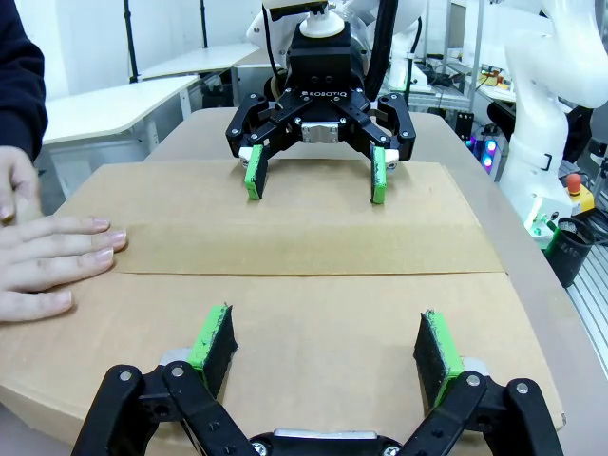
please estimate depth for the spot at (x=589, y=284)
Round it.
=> 49 centimetres
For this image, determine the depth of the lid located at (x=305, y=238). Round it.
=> 21 centimetres
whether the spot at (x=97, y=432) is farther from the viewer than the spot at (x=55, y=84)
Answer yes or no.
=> No
